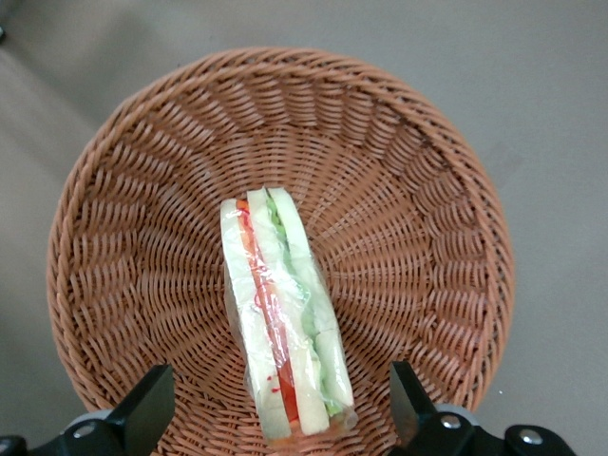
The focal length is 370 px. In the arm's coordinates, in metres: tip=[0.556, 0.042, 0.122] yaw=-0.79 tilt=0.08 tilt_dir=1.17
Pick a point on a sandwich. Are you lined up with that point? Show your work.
Sandwich: pixel (282, 324)
Where the gripper would land: (283, 334)
Error right in the image ≈ -0.001 m
Error up in the image ≈ 0.003 m
Image right, in the arm's axes = (cos(yaw), sin(yaw)) = (cos(-0.79), sin(-0.79)) = (0.704, -0.710)
Image up, in the arm's axes = (-sin(yaw), cos(yaw)) = (0.710, 0.704)
Move = error right × image right + error up × image up = -0.001 × (0.704, -0.710) + 0.003 × (0.710, 0.704) = (0.001, 0.003) m
Target = tip + move = (0.556, 0.042) + (0.001, 0.003) = (0.557, 0.045) m
Length of the move = √(0.001² + 0.003²) = 0.003 m
Lined up (within 0.02 m)? 0.003 < 0.02, so yes
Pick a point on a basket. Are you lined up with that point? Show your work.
Basket: pixel (124, 238)
Where the gripper would land: (283, 334)
Error right in the image ≈ -0.124 m
Error up in the image ≈ 0.040 m
Image right, in the arm's axes = (cos(yaw), sin(yaw)) = (cos(-0.79), sin(-0.79)) = (0.704, -0.710)
Image up, in the arm's axes = (-sin(yaw), cos(yaw)) = (0.710, 0.704)
Move = error right × image right + error up × image up = -0.124 × (0.704, -0.710) + 0.040 × (0.710, 0.704) = (-0.059, 0.116) m
Target = tip + move = (0.556, 0.042) + (-0.059, 0.116) = (0.497, 0.158) m
Length of the move = √((-0.059)² + 0.116²) = 0.130 m
Lined up (within 0.02 m)? 0.130 ≥ 0.02, so no
